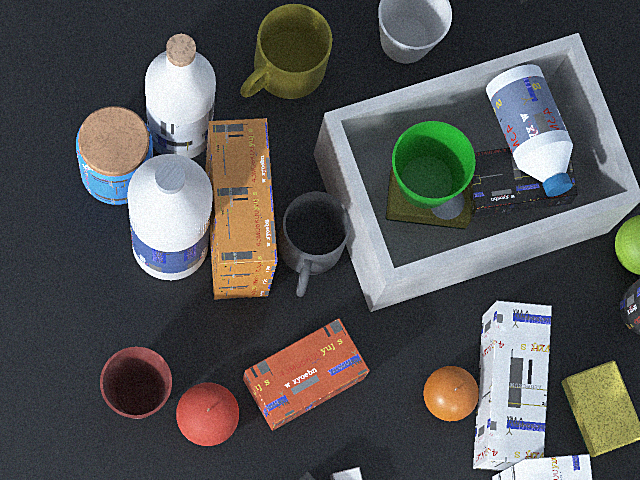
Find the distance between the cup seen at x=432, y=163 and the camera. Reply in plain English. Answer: The camera sees the cup seen at x=432, y=163 at a depth of 2.09 metres.
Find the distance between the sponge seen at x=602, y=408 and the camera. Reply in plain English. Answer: The camera sees the sponge seen at x=602, y=408 at a depth of 2.10 metres.
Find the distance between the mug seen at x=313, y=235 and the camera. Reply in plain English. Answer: The camera sees the mug seen at x=313, y=235 at a depth of 2.15 metres.
